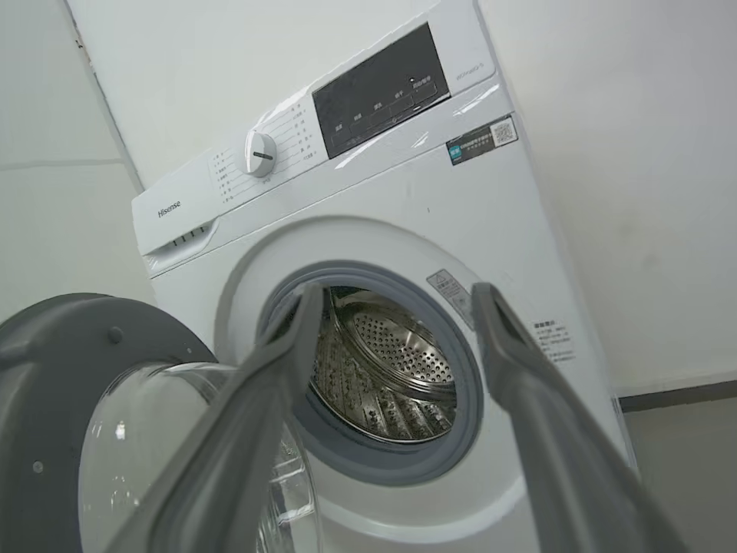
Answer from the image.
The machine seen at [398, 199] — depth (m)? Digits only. 0.413
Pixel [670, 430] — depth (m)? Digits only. 0.802
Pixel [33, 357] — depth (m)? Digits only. 0.305
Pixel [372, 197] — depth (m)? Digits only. 0.427
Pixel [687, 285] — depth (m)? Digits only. 0.800
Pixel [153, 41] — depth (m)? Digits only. 1.290
